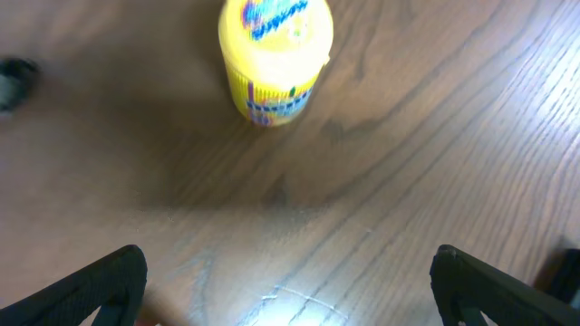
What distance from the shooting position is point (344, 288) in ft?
0.677

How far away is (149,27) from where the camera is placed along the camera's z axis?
0.229 m

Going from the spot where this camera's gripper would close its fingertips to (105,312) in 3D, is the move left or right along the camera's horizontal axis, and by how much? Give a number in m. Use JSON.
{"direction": "left", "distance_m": 0.049}

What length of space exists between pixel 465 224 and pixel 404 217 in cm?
4.9

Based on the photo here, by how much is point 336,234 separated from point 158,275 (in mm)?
126

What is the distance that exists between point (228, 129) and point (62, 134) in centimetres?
11.8

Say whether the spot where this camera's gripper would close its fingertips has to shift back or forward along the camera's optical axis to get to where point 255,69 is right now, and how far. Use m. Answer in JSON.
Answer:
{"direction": "forward", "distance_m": 0.046}

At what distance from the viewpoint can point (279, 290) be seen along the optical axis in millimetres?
202

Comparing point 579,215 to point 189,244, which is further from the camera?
point 579,215

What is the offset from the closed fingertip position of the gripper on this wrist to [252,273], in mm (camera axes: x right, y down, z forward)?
(-24, 43, 108)

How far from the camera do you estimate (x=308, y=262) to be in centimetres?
20.7

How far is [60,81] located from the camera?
21.5 cm

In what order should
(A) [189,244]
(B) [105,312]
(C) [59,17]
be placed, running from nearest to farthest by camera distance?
(B) [105,312] < (A) [189,244] < (C) [59,17]

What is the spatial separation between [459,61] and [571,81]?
104 mm

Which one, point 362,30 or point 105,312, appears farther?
point 362,30

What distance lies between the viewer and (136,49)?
225 millimetres

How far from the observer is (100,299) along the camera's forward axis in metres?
0.072

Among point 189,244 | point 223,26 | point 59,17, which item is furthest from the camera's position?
point 59,17

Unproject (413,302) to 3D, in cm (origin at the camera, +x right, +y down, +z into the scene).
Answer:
(9.1, 10.1, 20.9)

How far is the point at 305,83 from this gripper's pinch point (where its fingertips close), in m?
0.099

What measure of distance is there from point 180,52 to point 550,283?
0.333 meters

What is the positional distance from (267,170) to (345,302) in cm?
10.8

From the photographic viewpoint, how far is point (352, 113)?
23.1 cm

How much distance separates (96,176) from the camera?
0.673ft

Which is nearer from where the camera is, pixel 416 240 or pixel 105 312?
pixel 105 312

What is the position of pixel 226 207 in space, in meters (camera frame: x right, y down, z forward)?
(-0.043, 0.033, 0.209)

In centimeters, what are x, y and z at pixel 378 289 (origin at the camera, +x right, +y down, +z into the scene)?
(6.5, 9.1, 20.8)
